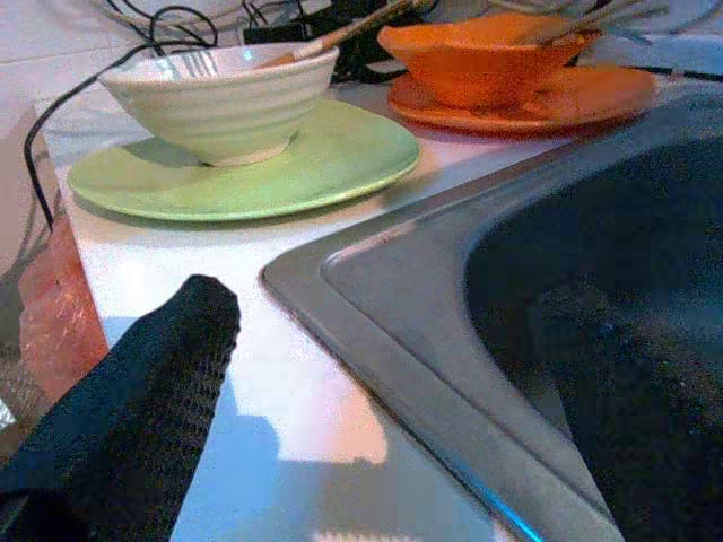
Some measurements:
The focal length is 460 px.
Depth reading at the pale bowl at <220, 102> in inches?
10.4 inches
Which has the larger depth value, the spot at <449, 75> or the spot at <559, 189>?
the spot at <449, 75>
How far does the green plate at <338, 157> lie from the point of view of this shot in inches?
12.3 inches
